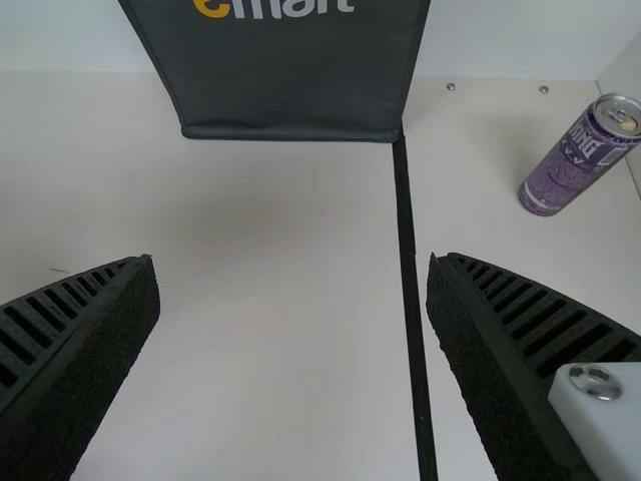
> How far into the scene is the spot at pixel (86, 395), counting from the camera?
Roughly 3.0 inches
> Is the spot at pixel (220, 419) nearer the camera than the spot at pixel (599, 182) is? Yes or no?
Yes
> how far away is the spot at pixel (33, 126) from the camera in this shot
Roughly 21.5 inches
> Estimate, in the real 3D scene, the distance from the spot at pixel (86, 395) to the spot at pixel (161, 283).
Roughly 15.7 inches
